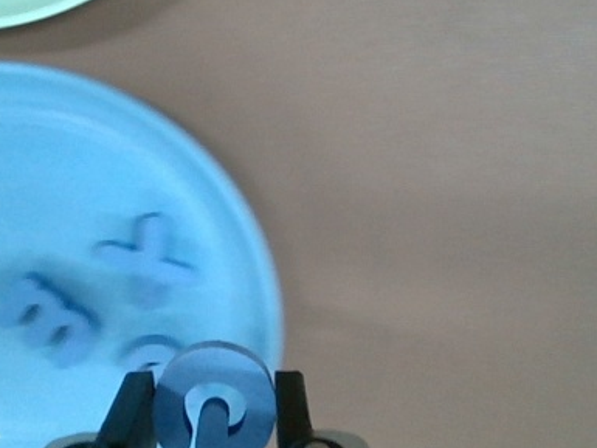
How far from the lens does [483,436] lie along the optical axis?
0.938 ft

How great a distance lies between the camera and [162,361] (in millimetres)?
253

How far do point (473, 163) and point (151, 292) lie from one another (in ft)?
0.467

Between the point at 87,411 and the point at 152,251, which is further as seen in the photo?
the point at 87,411

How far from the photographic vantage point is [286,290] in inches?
10.14

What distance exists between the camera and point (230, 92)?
233 mm

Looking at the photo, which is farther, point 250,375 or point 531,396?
point 531,396

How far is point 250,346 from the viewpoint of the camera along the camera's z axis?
0.811ft

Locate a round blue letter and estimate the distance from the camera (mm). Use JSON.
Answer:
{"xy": [214, 403], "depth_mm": 154}

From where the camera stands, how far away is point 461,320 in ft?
0.883

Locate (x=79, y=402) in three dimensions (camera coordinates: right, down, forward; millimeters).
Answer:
(-95, 77, 258)

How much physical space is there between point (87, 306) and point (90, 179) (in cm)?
5.4

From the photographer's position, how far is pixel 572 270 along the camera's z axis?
10.57 inches

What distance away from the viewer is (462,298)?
0.266 m

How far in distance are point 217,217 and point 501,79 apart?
0.126m

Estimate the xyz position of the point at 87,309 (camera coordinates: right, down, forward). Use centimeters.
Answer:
(-8.8, 3.6, 24.7)

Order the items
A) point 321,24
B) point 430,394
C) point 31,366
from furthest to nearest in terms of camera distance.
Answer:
point 430,394 > point 31,366 > point 321,24

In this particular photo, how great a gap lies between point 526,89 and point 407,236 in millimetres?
76
